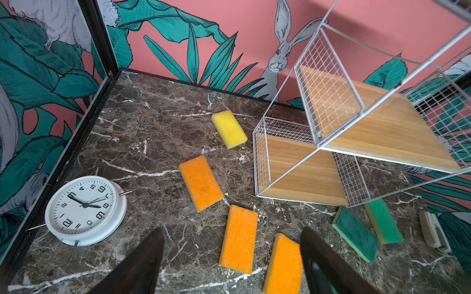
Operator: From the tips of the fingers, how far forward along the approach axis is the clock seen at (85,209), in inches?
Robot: 5.9 in
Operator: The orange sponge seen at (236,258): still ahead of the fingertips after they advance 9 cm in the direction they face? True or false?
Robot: True
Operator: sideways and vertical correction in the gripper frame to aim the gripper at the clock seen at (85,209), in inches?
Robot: Left by 10.2 in, down by 5.8 in
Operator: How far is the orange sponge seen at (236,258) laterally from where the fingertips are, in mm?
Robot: Right by 11 mm
